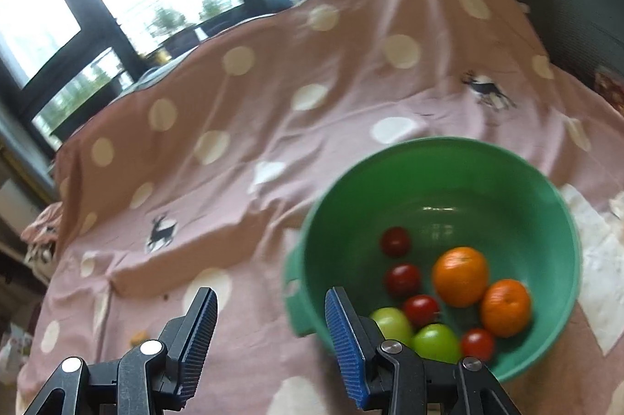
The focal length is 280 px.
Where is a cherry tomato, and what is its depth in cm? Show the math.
Position in the image: (395, 242)
Endpoints: (395, 226), (395, 257)
Size in pixels = 257 - 226 = 31 px
Actual size ~ 2.7 cm
Depth = focal length * actual size / size in pixels = 280 * 2.7 / 31 = 24.4 cm
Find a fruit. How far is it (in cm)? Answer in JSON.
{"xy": [462, 269], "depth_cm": 17.0}
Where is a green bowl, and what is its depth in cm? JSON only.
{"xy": [454, 193], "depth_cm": 23.0}
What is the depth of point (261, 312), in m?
0.267
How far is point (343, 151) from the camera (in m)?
0.381
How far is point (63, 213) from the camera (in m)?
0.607
